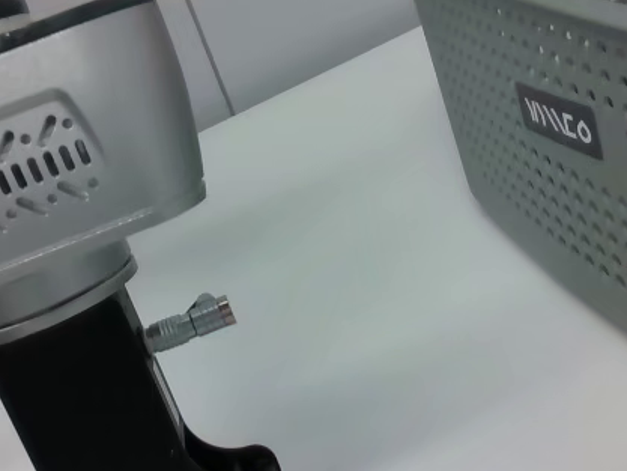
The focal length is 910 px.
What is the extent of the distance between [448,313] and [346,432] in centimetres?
8.7

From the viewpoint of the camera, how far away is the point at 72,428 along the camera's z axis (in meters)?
0.251

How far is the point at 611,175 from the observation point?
348 mm

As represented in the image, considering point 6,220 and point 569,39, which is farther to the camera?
point 569,39

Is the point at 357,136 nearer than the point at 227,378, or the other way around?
the point at 227,378

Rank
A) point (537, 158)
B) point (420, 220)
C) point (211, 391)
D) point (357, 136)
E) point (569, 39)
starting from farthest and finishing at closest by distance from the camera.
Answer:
point (357, 136) > point (420, 220) > point (211, 391) > point (537, 158) > point (569, 39)

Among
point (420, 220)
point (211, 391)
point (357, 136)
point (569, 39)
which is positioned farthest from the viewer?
point (357, 136)

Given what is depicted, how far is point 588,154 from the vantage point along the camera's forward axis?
13.98 inches

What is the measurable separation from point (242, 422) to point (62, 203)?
24.5 cm

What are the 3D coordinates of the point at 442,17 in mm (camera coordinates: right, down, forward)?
(59, -100, 430)

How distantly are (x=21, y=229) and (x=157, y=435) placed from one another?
0.076m

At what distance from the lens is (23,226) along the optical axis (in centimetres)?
21.4

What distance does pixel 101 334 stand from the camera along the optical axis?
0.244 m

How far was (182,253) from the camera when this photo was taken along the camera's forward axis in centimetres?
60.0

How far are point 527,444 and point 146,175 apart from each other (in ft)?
0.729

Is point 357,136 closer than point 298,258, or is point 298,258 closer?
point 298,258

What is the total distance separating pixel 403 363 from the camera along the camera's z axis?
437 mm

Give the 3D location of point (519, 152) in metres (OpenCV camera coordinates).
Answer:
(0.091, -0.036, 0.413)

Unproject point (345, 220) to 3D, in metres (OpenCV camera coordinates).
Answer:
(0.020, -0.009, 0.567)

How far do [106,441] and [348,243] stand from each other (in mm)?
305

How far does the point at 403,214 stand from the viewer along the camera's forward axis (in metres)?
0.551

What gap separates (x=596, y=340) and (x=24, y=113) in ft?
0.944

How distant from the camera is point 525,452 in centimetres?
36.9
